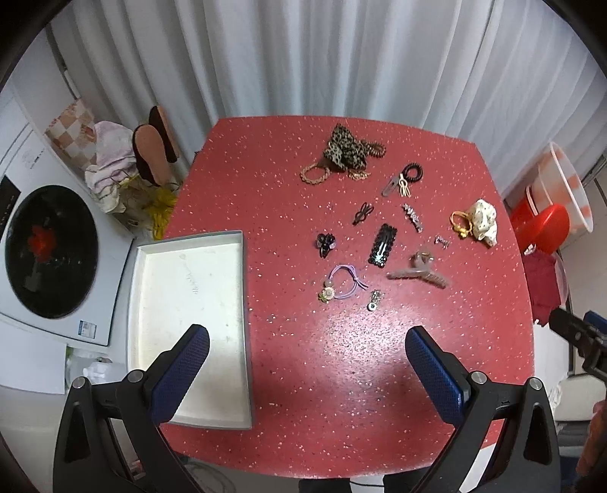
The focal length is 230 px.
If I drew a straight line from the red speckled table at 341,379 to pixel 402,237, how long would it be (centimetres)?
25.5cm
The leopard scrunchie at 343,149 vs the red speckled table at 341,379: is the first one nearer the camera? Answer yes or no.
No
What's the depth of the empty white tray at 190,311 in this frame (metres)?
0.333m
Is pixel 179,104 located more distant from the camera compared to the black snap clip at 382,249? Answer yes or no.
Yes
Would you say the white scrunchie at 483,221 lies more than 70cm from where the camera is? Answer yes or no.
No
